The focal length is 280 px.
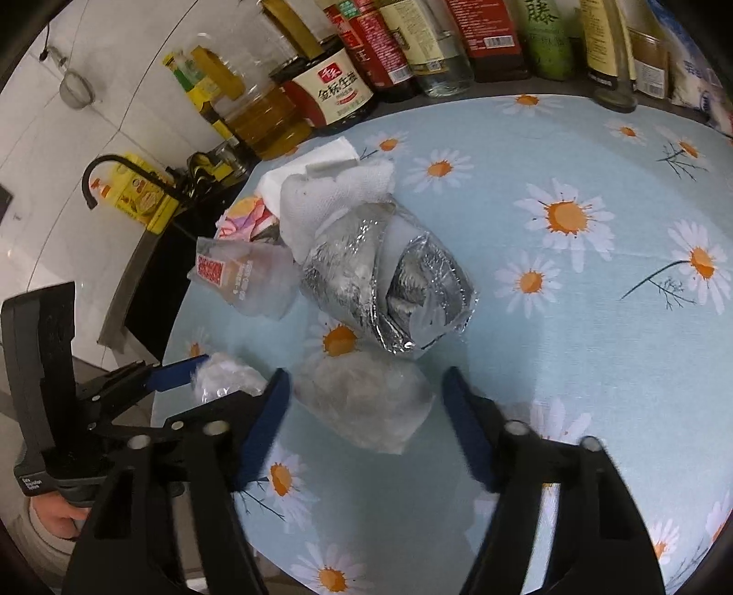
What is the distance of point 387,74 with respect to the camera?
241 millimetres

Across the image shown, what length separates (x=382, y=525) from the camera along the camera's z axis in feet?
0.366

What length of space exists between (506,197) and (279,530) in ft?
0.863

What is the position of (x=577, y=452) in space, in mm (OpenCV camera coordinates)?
(64, 45, 57)

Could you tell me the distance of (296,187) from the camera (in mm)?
155

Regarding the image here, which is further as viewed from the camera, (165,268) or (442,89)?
(165,268)

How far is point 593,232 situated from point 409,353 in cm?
12.9

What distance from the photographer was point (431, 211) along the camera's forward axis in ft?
0.594

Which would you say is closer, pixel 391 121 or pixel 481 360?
pixel 481 360

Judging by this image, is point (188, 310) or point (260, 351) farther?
point (188, 310)

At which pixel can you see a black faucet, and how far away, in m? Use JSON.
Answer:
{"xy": [140, 171], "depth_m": 0.447}

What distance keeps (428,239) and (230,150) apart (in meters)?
0.429

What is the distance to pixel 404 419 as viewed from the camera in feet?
0.425

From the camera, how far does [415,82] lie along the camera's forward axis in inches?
9.89

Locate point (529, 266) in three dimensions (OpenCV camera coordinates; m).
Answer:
(0.090, -0.020, 0.133)

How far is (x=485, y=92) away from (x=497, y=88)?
0.056ft

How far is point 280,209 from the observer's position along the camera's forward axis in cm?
19.3

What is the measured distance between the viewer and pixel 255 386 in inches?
6.30
